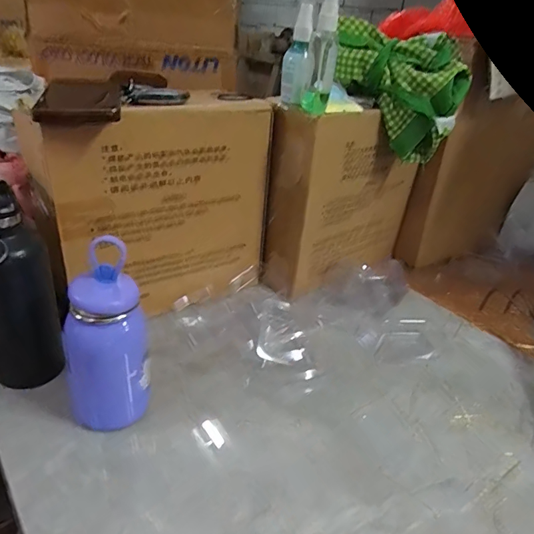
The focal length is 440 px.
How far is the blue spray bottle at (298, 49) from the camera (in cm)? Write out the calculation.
Endpoints: (303, 2), (296, 105)
Physical size ≈ 13.4 cm
Size in the image = √((303 - 296)² + (105 - 2)²) = 103 px
Depth = focal length × physical size / size in the image = 440 × 13.4 / 103 = 57.2 cm
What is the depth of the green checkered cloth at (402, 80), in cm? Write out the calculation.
Endpoints: (423, 34), (422, 163)
Physical size ≈ 18.3 cm
Size in the image = √((423 - 422)² + (163 - 34)²) = 129 px
Depth = focal length × physical size / size in the image = 440 × 18.3 / 129 = 62.4 cm
